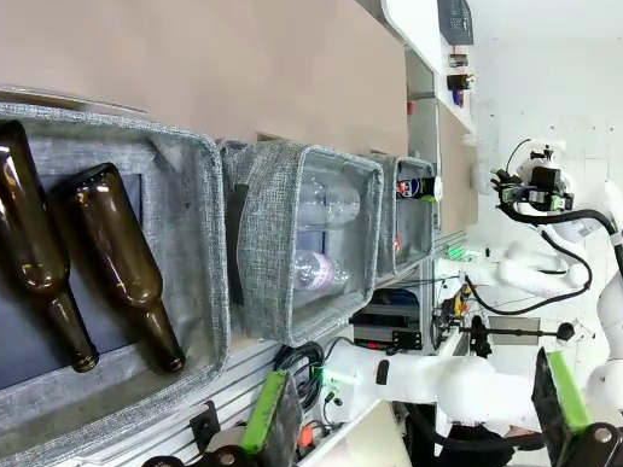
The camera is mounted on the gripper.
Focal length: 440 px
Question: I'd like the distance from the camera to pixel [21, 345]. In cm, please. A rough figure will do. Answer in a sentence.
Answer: Pixel [21, 345] is at a depth of 28 cm.

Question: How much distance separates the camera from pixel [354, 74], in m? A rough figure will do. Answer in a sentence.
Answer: In camera coordinates, pixel [354, 74] has a depth of 0.82 m.

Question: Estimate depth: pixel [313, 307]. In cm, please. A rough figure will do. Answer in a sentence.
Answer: The depth of pixel [313, 307] is 60 cm.

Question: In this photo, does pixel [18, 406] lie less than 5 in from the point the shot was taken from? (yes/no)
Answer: no

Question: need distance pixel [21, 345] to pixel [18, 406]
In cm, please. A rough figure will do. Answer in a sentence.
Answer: The actual distance between pixel [21, 345] and pixel [18, 406] is close to 5 cm.

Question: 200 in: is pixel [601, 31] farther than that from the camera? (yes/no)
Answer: no

